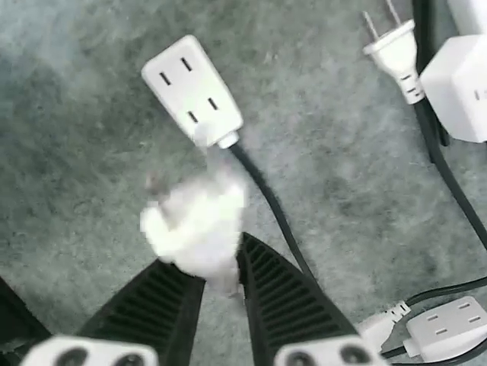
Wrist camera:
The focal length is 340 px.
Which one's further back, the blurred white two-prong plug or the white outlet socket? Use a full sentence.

Of the blurred white two-prong plug and the white outlet socket, the one with the larger depth is the white outlet socket.

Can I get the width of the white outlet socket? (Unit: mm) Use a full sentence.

A gripper closing on the white outlet socket needs an opening of about 30 mm.

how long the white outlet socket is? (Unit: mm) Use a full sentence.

From one end to the other, the white outlet socket is roughly 56 mm.

